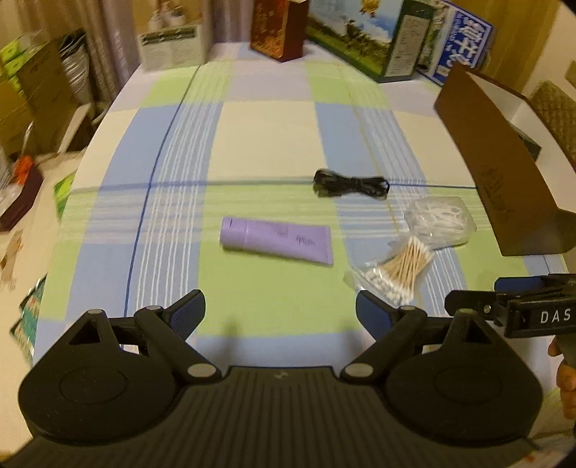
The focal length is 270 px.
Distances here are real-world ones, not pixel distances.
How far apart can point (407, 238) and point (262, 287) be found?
6.29 inches

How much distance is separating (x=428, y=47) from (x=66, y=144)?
126.6 centimetres

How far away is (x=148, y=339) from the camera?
0.074m

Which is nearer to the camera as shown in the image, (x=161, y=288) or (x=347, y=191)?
(x=161, y=288)

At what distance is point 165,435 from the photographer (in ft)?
0.121

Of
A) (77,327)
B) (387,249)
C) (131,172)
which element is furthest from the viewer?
(131,172)

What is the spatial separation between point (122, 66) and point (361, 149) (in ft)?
4.828

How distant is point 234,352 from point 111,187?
0.809ft

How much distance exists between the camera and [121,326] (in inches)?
3.24

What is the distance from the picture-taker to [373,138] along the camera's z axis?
366mm

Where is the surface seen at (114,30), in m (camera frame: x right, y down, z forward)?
(-0.864, -1.024, 0.897)

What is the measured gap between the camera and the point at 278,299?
235mm

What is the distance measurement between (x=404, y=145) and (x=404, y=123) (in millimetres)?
67

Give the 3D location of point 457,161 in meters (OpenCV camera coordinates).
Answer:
(0.292, -0.111, 0.366)

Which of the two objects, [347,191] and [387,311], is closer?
[387,311]

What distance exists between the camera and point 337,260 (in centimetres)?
26.1

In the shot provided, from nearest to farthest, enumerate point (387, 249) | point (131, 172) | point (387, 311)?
point (387, 311)
point (387, 249)
point (131, 172)

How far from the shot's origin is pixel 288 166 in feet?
1.052

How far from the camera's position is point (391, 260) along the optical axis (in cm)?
24.6

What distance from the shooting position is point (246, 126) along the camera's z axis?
355mm

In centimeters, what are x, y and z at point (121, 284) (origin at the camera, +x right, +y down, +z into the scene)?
(-15.7, 5.5, 22.6)

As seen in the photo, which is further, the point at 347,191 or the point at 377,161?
the point at 377,161

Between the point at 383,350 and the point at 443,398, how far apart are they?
0.087 feet
